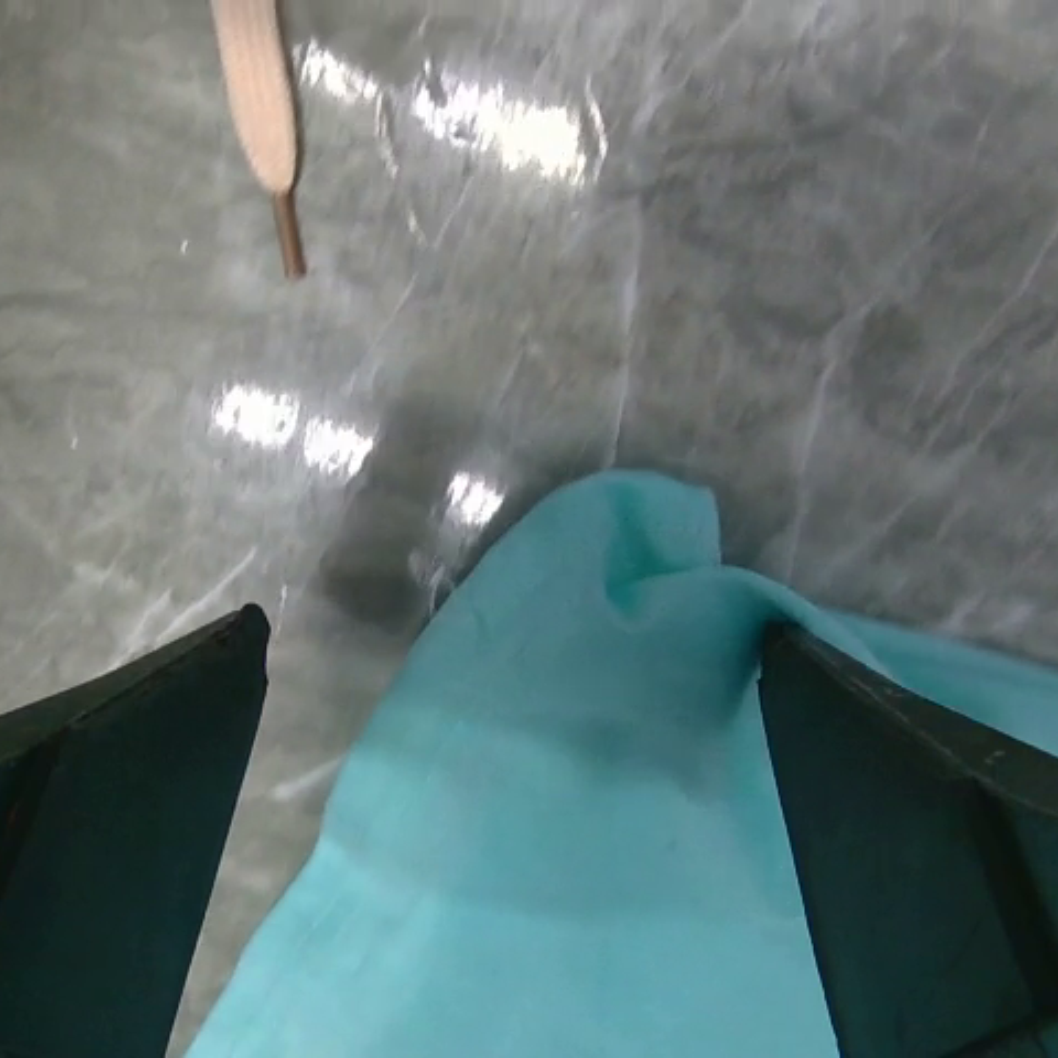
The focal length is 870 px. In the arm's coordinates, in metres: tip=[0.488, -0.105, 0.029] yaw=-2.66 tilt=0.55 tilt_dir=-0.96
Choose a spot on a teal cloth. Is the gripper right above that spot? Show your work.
Teal cloth: at (552, 869)
Going straight down, the gripper lands at: (518, 614)
Error right in the image ≈ 0.007 m
Error up in the image ≈ -0.056 m
Image right, in the arm's axes = (cos(yaw), sin(yaw)) = (cos(-2.66), sin(-2.66)) = (-0.886, -0.463)
Image up, in the arm's axes = (-sin(yaw), cos(yaw)) = (0.463, -0.886)
Move = error right · image right + error up · image up = 0.007 · (-0.886, -0.463) + (-0.056) · (0.463, -0.886) = (-0.032, 0.046) m
Goal = tip + move = (0.488, -0.105) + (-0.032, 0.046) = (0.456, -0.059) m
Length of the move = √((-0.032)² + 0.046²) = 0.056 m
Lined up (within 0.02 m)? 0.056 ≥ 0.02, so no
